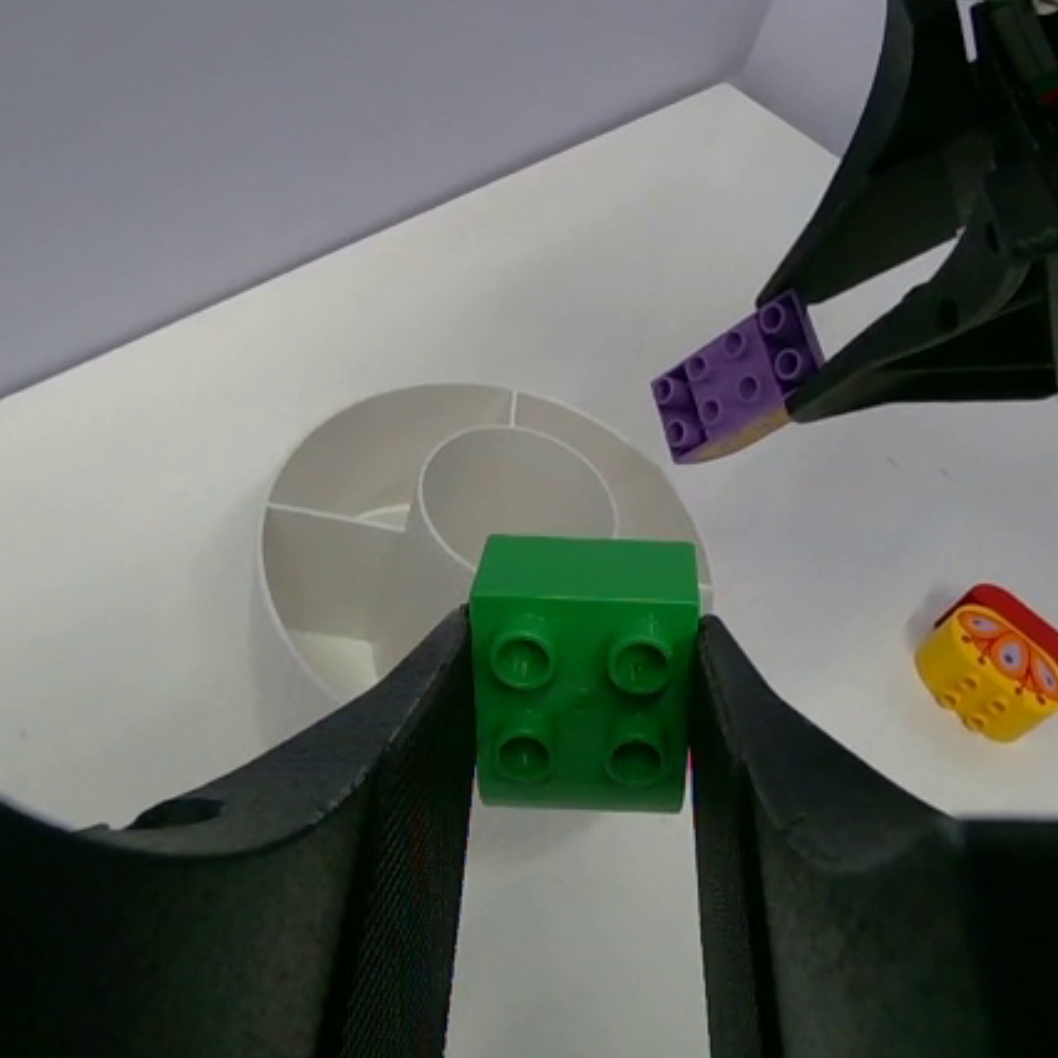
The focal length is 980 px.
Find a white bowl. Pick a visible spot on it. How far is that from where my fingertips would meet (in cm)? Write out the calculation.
Where the fingertips would meet: pixel (586, 633), depth ~ 14.9 cm
White bowl: pixel (331, 614), depth ~ 33.4 cm
Ahead = object depth - fingertip depth = 33.4 - 14.9 = 18.5 cm
Right of the fingertips ~ -9.5 cm
Down from the fingertips ~ 1.6 cm
Distance = sqrt(ahead**2 + right**2 + down**2) = sqrt(18.5**2 + (-9.5)**2 + 1.6**2) = 20.9 cm
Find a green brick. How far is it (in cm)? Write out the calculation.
Location: (584, 671)
Edges: (577, 807), (587, 539)
Size in pixels = sqrt((587 - 577)**2 + (807 - 539)**2) = 268 px
True size ~ 3.9 cm
Depth = focal length * true size / size in pixels = 980 * 3.9 / 268 = 14.3 cm
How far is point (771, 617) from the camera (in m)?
0.46
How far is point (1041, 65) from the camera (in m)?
0.20
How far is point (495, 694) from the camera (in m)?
0.14
